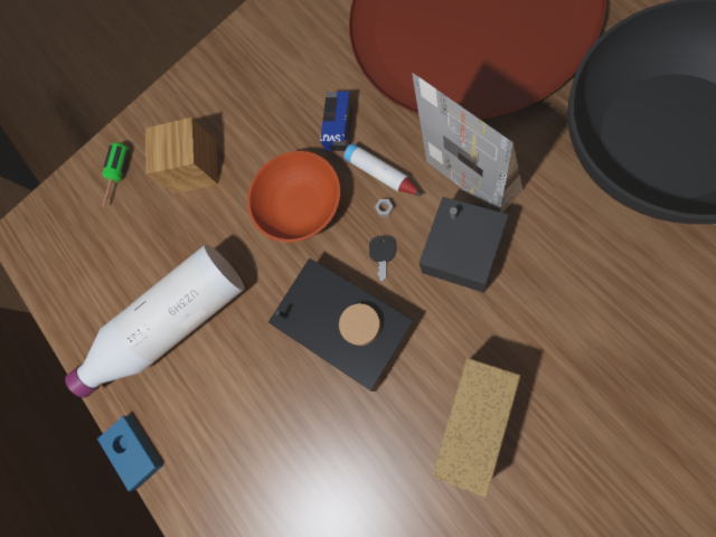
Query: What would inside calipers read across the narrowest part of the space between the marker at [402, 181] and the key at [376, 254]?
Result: 2 inches
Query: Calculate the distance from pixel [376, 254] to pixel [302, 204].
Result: 4 inches
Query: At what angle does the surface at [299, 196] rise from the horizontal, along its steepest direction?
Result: 0 degrees
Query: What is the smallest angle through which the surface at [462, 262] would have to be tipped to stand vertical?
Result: 90 degrees
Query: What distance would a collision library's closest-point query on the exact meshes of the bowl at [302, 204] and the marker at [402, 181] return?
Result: 1 inch
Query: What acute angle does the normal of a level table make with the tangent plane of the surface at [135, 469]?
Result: 90 degrees
